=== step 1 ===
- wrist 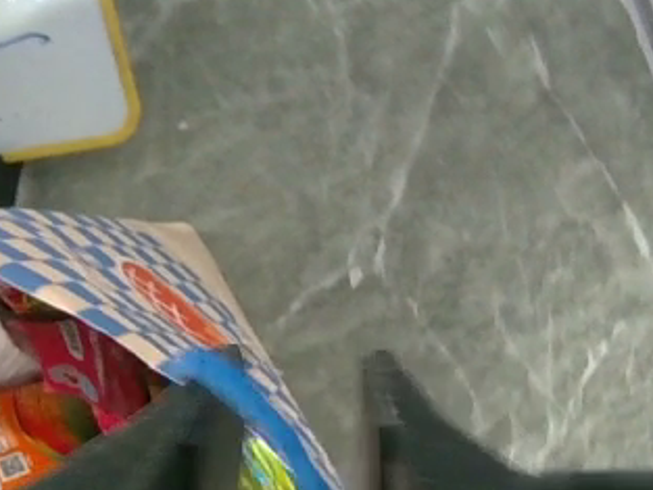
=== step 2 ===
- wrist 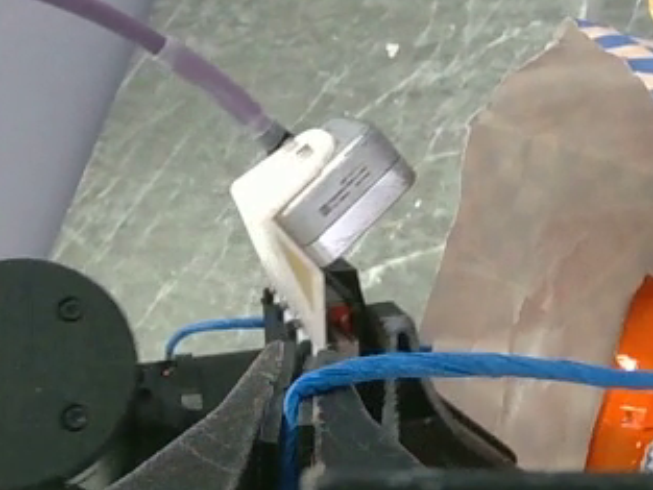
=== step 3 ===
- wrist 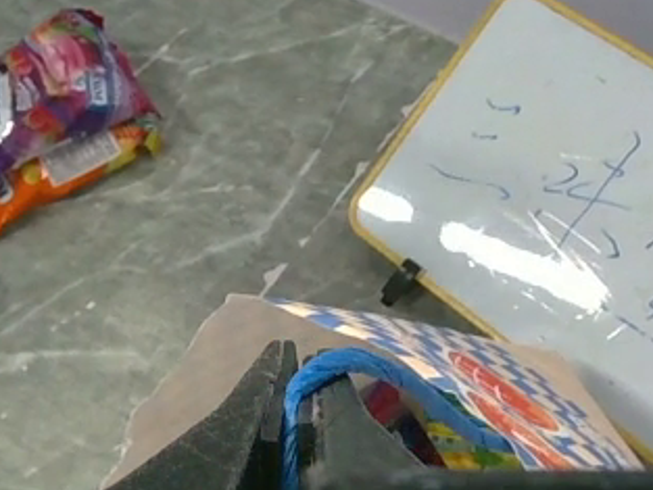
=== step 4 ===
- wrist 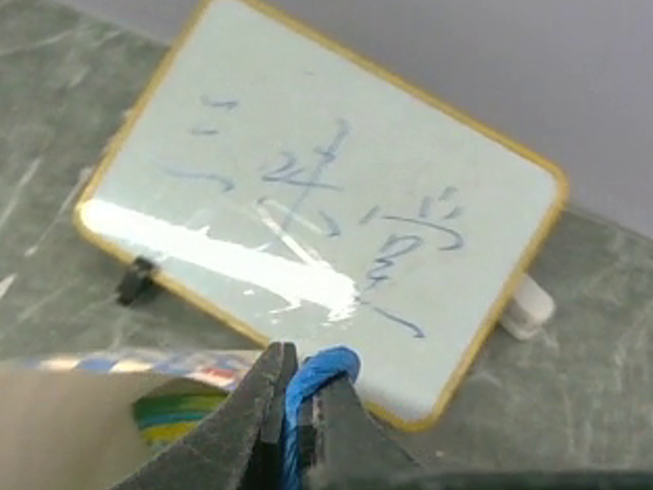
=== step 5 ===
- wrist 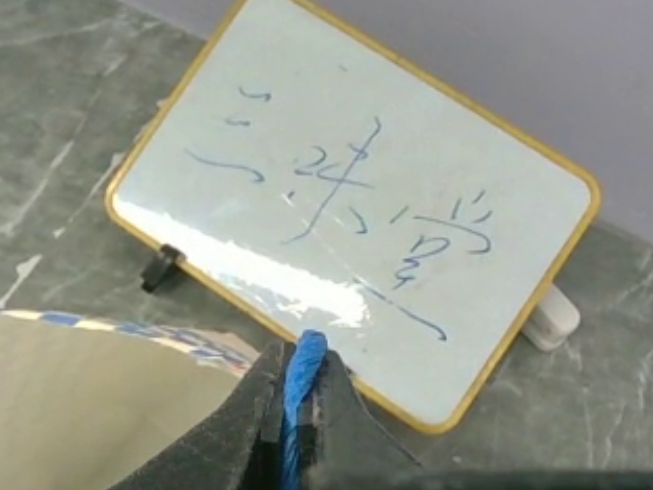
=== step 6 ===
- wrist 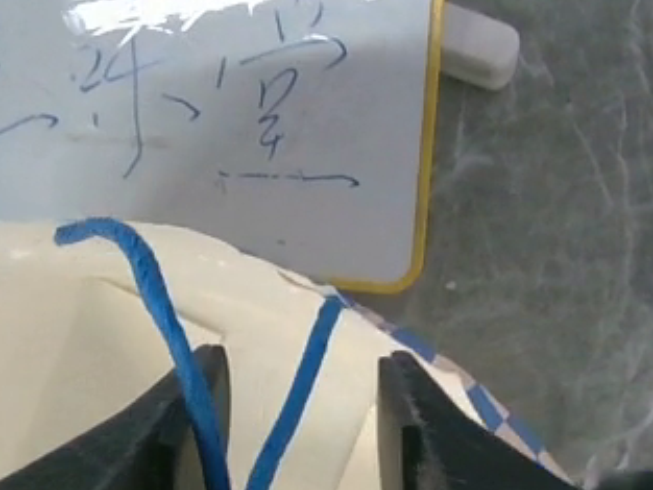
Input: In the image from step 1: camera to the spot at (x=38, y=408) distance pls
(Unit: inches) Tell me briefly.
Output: 14.8 inches from the camera.
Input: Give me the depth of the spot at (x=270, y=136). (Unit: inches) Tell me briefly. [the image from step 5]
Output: Roughly 23.2 inches.
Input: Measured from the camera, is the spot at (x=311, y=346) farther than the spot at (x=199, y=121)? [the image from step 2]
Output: Nope
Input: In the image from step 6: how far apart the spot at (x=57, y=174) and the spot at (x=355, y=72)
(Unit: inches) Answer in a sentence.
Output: They're about 7.1 inches apart.
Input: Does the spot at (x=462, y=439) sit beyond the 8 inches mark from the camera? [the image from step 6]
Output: Nope
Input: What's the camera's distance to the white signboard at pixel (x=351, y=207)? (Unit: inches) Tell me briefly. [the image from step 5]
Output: Roughly 22.7 inches.
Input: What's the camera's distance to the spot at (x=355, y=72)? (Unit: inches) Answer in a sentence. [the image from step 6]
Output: I'd say 16.3 inches.
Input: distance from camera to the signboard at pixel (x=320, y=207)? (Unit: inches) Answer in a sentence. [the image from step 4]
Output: I'd estimate 22.9 inches.
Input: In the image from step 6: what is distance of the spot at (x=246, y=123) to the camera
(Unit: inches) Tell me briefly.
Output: Depth: 17.1 inches.
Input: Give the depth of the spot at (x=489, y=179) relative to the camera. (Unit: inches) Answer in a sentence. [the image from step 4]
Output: That's 22.6 inches.
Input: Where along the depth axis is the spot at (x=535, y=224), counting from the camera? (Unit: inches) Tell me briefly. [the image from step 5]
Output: About 22.2 inches.
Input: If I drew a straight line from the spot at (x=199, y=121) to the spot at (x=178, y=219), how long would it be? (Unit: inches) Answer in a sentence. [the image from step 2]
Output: They're about 3.7 inches apart.
